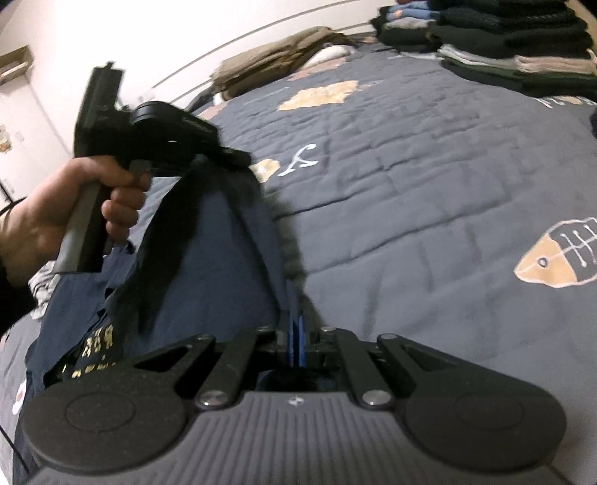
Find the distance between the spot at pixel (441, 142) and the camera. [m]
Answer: 0.270 m
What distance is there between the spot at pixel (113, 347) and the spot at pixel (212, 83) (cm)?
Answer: 135.5 cm
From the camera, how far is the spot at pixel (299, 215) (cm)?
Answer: 28.1 cm
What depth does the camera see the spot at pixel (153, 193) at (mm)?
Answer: 545 mm
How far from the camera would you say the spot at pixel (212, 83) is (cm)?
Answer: 116.6 cm
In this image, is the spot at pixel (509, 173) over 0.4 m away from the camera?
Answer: no
